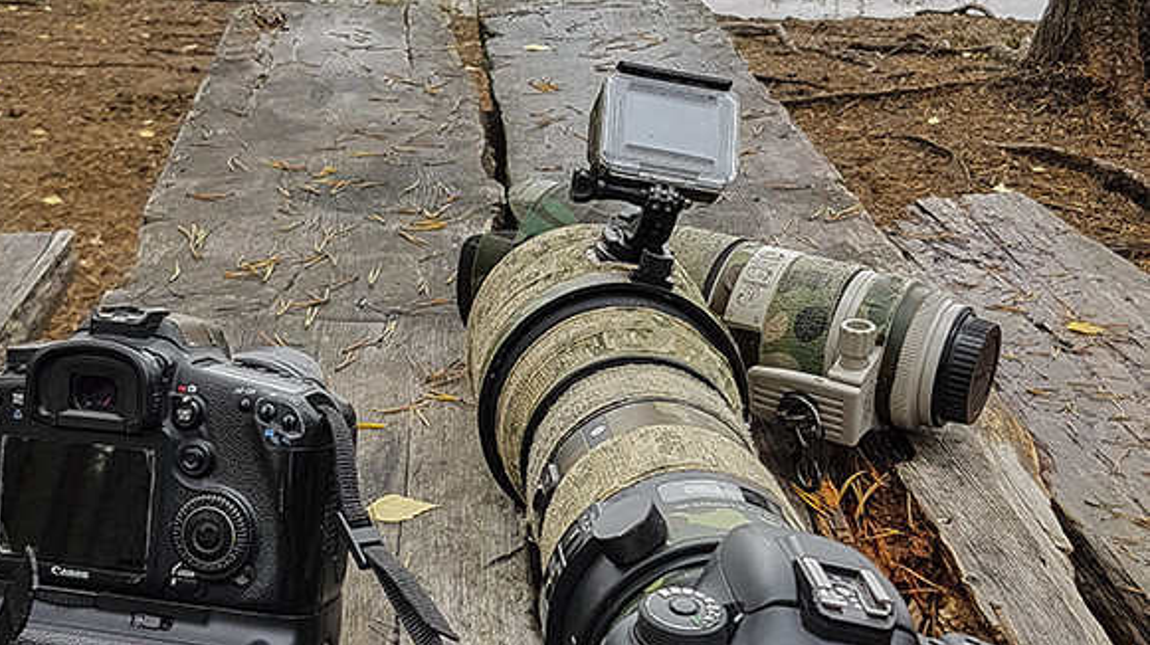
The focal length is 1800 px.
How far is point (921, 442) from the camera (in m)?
0.875
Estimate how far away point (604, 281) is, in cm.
71.9
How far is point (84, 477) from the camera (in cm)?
62.9
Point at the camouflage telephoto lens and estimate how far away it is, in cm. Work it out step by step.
Position in the image: (610, 420)
Endpoints: (539, 234), (666, 578)
Span in pixels = sqrt((666 - 539)^2 + (578 - 234)^2) = 367 px
Physical span ≈ 13.4 cm
Depth = focal length * physical span / span in pixels = 1800 * 13.4 / 367 = 65.7 cm
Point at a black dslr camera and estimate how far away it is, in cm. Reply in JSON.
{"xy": [161, 521], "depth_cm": 62.7}
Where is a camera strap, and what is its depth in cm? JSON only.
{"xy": [384, 562], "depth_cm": 60.2}
